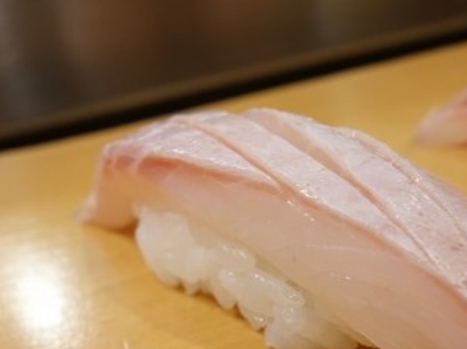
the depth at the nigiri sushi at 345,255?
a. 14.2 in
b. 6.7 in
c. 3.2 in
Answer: b
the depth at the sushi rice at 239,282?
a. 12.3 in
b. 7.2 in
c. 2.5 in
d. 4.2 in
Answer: b
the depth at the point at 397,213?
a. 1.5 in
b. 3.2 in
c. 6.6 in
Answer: c
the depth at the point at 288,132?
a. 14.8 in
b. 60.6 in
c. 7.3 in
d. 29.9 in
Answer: c
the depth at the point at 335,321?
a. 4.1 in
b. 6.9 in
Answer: b
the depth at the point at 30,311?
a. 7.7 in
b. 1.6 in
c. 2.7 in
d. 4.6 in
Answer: a
